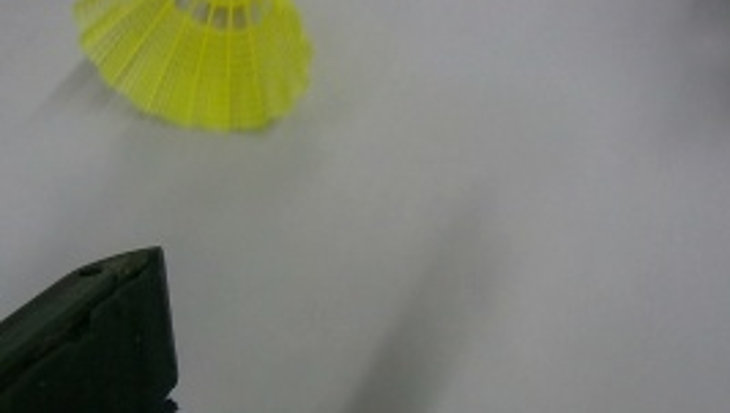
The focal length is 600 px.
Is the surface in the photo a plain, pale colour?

Yes, plain pale grey.

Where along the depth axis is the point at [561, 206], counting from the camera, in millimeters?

Close to 205 mm.

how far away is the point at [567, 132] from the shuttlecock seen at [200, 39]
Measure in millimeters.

They're about 131 mm apart.

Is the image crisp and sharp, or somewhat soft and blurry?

Somewhat soft and blurry.

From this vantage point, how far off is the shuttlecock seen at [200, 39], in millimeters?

The depth is 203 mm.

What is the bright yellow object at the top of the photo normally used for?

It is hit back and forth with rackets in badminton.

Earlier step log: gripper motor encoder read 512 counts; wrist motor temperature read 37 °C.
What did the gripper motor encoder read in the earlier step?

512 counts

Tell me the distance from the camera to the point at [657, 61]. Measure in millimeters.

Estimated at 232 mm.

